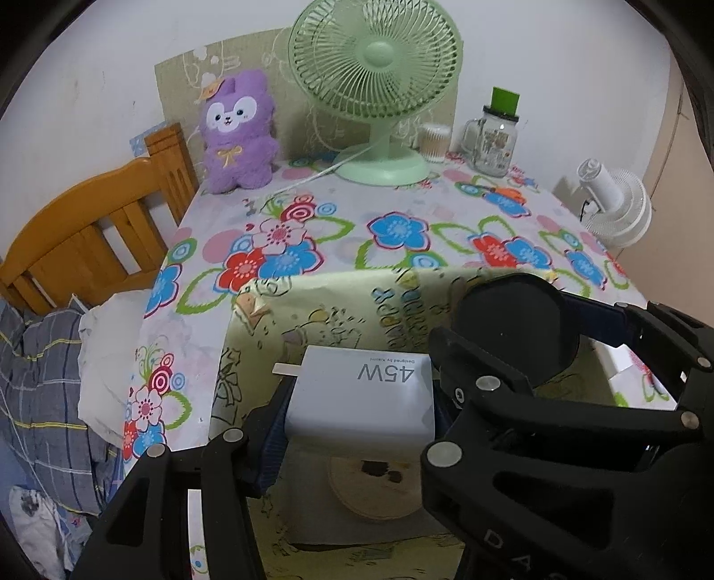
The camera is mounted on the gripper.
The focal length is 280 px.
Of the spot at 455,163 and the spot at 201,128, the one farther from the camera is the spot at 455,163.
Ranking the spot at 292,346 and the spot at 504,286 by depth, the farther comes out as the spot at 292,346.
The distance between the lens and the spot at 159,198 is 43.5 cm.
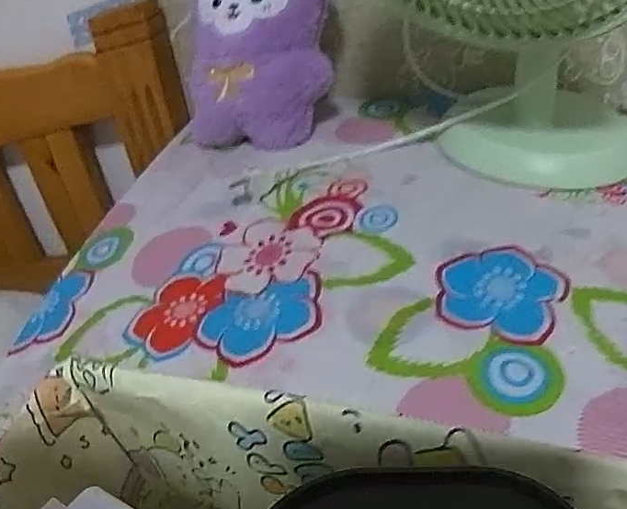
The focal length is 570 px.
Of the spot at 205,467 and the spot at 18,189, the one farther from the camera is the spot at 18,189.
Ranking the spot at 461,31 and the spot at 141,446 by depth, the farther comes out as the spot at 461,31.
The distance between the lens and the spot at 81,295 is 38.0 cm.
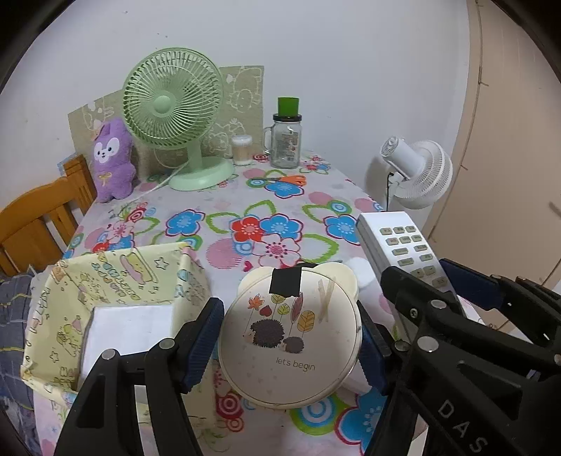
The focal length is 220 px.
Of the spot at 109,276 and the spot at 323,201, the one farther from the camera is the spot at 323,201.
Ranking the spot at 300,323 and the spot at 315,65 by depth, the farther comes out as the spot at 315,65.
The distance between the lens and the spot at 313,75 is 49.9 cm.
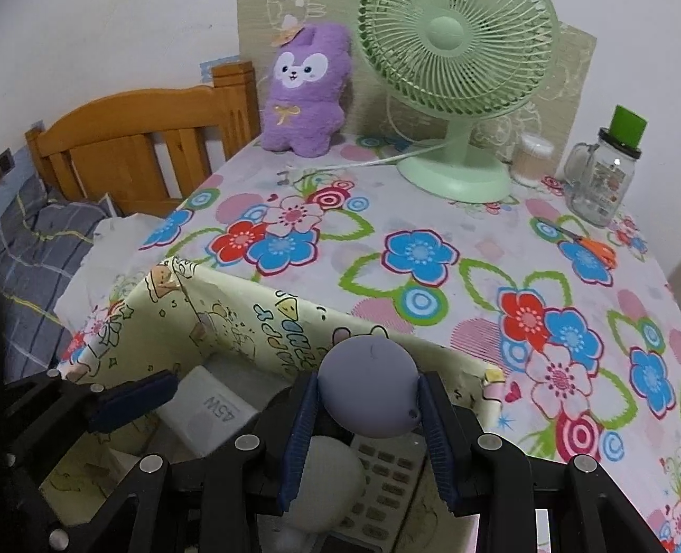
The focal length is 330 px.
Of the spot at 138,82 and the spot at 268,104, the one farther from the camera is the spot at 138,82.
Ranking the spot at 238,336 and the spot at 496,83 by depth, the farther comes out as the spot at 496,83.
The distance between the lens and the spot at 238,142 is 56.2 cm.
